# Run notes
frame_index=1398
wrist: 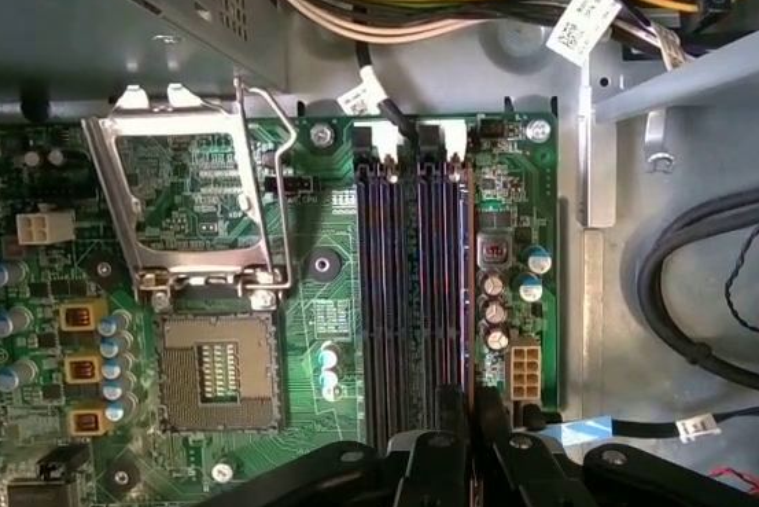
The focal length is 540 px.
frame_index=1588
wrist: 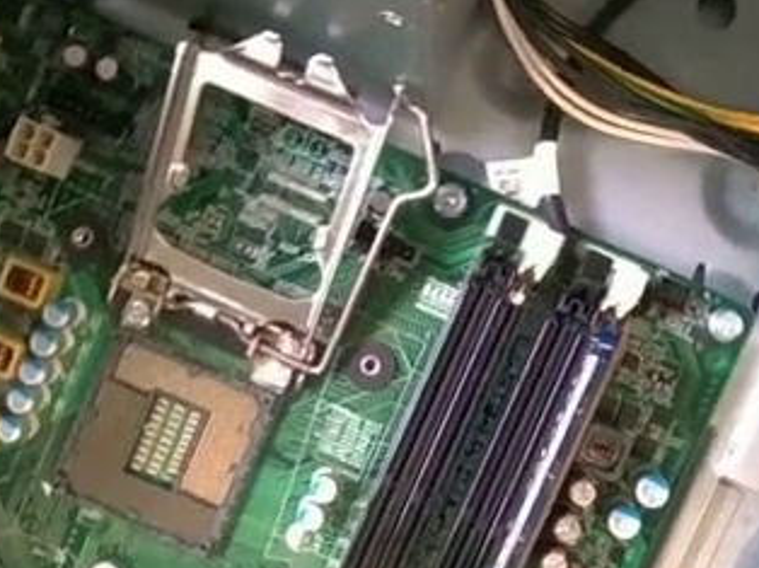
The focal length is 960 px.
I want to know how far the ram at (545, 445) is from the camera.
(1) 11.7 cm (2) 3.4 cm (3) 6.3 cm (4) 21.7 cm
4
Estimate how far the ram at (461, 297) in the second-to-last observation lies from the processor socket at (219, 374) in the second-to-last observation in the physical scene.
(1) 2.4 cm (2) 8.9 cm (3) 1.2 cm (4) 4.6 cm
2
